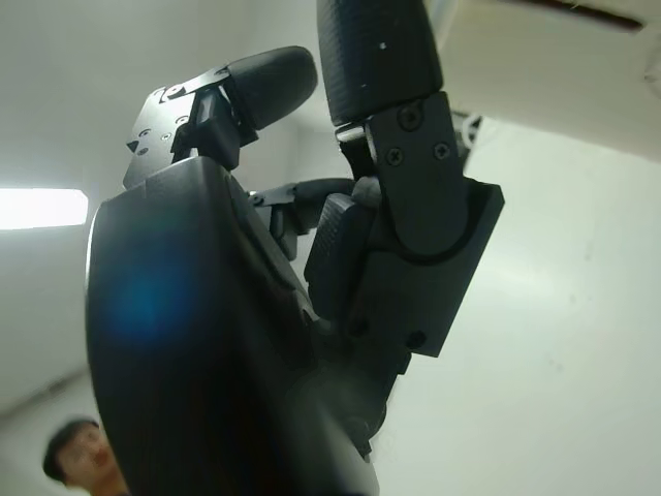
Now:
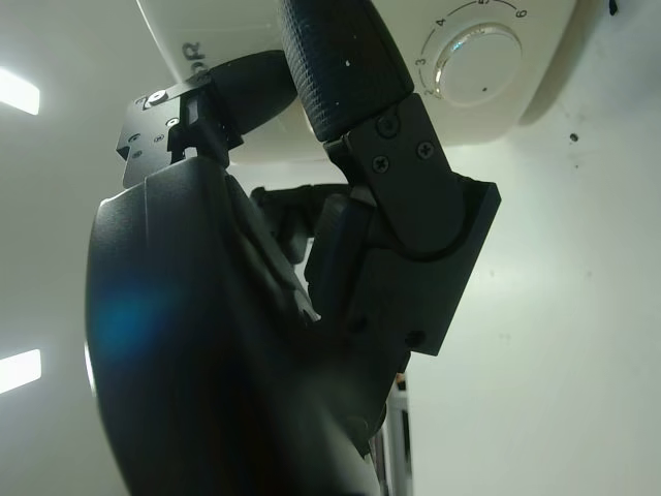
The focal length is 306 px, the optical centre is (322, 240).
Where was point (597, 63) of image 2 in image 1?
out of view
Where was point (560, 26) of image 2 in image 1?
out of view
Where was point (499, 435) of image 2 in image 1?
[495, 441]
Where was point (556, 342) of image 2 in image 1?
[618, 401]
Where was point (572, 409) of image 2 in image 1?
[601, 465]
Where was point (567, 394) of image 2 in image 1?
[603, 450]
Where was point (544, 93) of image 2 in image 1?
out of view
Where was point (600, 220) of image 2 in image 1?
out of view
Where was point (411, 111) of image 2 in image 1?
on the gripper
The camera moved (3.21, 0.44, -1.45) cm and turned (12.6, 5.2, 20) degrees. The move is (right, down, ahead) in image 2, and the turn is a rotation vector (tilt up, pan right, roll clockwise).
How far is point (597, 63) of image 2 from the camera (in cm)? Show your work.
Same point in image 1: out of view, so can't triangulate
Depth by eye ~ 11.4 cm
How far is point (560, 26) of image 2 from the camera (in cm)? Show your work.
Same point in image 1: out of view, so can't triangulate
Depth by eye ~ 11.3 cm
